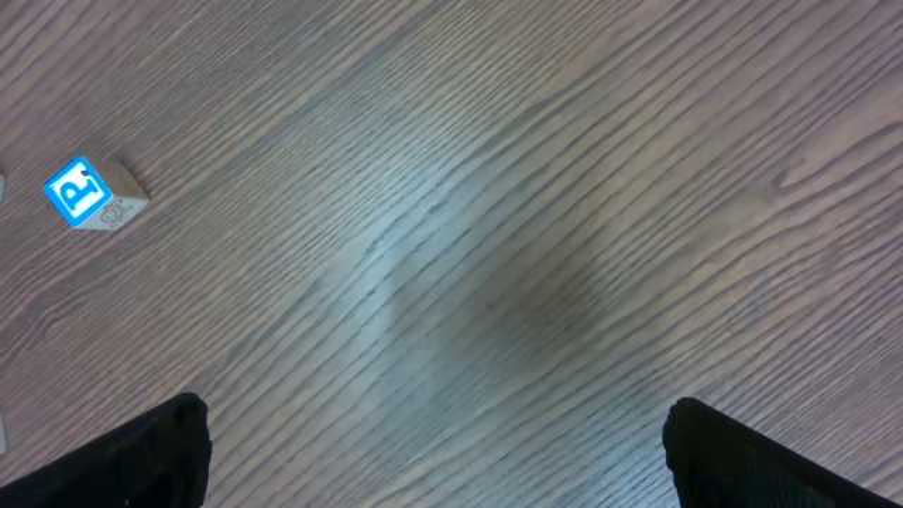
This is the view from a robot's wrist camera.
Question: What about the blue cube at (89, 195), within 500 millimeters of the jaw tips? Write 1 for yes and 0 for no.
Answer: 1

